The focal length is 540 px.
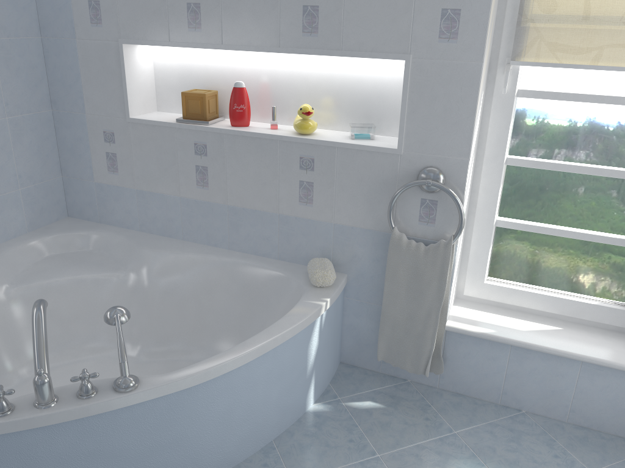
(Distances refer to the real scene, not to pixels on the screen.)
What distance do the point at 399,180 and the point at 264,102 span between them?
73 cm

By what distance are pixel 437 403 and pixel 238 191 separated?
123cm

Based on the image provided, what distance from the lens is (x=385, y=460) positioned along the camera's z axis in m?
1.92

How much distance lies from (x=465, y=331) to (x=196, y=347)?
117cm

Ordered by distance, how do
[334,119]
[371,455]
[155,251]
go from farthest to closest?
[155,251] → [334,119] → [371,455]

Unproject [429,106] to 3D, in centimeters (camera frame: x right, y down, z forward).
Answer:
(42, -45, 193)

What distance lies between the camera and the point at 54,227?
2687 mm

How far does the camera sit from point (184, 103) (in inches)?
92.8

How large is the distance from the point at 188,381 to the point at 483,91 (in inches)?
55.8

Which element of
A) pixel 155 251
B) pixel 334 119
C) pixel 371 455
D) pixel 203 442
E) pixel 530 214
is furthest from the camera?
pixel 155 251

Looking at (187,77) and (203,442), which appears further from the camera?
(187,77)

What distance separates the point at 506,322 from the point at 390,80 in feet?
3.53

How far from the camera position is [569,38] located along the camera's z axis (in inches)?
72.5

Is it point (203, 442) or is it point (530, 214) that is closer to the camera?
point (203, 442)

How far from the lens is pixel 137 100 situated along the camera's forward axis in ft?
8.15

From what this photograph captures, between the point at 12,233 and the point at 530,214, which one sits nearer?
the point at 530,214

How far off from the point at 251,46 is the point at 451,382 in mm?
1600

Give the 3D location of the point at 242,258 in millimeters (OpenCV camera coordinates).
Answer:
(-315, 108, 2418)

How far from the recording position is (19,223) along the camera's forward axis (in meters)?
2.56

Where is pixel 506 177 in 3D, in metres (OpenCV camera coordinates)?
(0.76, -0.22, 2.11)

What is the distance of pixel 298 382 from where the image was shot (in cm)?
204

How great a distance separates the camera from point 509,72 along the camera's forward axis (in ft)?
6.42

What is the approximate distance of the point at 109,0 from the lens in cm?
229
